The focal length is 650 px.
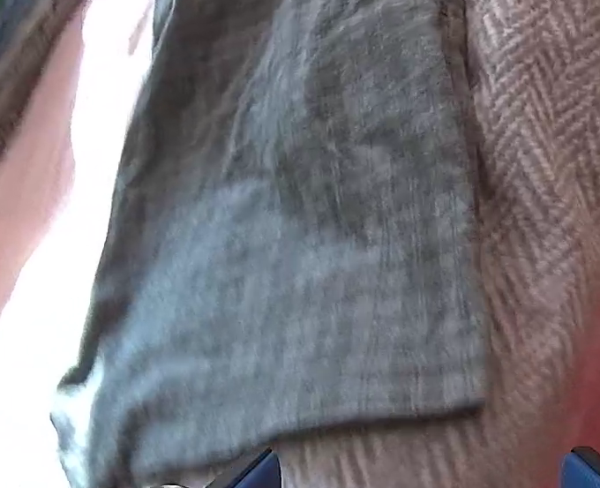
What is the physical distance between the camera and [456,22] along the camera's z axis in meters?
0.27

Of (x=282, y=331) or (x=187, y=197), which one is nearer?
(x=282, y=331)

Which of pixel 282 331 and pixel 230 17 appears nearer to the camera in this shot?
pixel 282 331

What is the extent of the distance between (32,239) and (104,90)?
0.14m

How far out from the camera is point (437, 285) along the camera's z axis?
24.4 centimetres

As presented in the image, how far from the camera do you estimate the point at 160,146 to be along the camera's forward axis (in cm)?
41.4

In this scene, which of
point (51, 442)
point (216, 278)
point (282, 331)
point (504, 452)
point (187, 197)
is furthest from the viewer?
point (51, 442)

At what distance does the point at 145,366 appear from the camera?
361 millimetres

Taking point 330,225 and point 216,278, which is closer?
point 330,225

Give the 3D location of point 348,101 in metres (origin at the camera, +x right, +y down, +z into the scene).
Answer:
(0.021, -0.065, 0.297)

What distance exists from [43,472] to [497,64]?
0.40 m

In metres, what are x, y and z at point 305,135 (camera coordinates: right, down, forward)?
(0.002, -0.052, 0.314)

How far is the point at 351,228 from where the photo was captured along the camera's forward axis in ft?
0.92

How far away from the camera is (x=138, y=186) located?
1.355 ft

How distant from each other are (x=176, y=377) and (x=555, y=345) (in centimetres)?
19.1

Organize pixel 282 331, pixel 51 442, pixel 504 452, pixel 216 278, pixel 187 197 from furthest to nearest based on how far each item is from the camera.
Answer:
pixel 51 442 → pixel 187 197 → pixel 216 278 → pixel 282 331 → pixel 504 452

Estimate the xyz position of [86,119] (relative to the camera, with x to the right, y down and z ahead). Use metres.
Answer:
(-0.182, -0.106, 0.533)

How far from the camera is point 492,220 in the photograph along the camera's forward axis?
247 millimetres

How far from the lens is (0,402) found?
1.636ft

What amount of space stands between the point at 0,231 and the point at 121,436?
340mm

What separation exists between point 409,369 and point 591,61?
0.15m

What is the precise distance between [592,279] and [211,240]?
0.650 ft

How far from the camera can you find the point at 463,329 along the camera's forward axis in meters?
0.23
